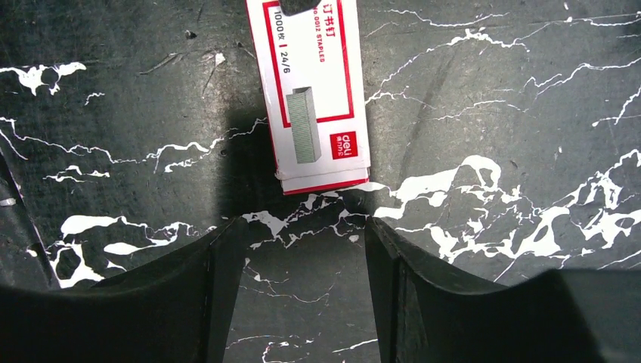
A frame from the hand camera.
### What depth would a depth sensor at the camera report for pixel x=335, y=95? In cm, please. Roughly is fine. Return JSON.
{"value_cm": 12}

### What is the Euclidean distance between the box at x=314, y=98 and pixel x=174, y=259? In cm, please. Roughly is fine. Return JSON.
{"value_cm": 7}

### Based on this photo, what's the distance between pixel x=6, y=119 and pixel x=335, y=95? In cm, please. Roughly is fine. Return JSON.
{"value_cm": 13}

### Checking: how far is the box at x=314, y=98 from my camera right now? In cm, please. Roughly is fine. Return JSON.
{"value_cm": 12}

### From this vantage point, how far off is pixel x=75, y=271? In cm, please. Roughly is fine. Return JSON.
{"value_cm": 16}

